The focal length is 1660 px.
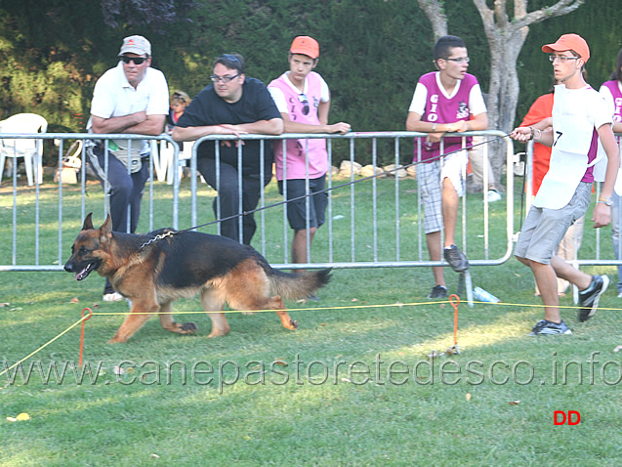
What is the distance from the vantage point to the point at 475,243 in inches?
749

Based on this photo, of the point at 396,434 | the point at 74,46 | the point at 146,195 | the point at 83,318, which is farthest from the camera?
the point at 74,46

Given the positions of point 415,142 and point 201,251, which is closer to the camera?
point 201,251

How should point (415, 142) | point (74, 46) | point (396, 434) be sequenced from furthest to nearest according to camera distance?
point (74, 46) → point (415, 142) → point (396, 434)

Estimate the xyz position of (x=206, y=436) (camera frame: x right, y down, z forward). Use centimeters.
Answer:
(-51, 98, 801)

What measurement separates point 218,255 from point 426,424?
364 cm

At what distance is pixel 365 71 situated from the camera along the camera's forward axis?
108 feet

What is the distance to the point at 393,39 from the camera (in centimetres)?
3231

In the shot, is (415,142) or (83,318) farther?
(415,142)

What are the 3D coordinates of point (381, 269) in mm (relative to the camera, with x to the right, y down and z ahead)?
(716, 363, 16859)

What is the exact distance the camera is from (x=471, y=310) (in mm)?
13070

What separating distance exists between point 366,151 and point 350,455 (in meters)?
24.8

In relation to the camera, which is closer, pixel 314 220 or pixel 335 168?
pixel 314 220

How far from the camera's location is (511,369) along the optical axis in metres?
9.87

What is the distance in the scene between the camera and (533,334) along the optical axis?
1152cm

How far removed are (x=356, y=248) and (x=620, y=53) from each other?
18.1 ft

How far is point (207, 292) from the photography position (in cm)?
1183

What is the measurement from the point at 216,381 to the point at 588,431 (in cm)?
249

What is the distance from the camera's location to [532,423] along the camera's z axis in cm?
823

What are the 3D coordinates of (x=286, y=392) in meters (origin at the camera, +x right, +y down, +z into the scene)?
(-0.14, 0.88, 9.18)

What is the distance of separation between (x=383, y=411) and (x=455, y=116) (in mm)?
5624

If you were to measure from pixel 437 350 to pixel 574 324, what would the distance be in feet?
5.60

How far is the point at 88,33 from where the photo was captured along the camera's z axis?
3244 centimetres
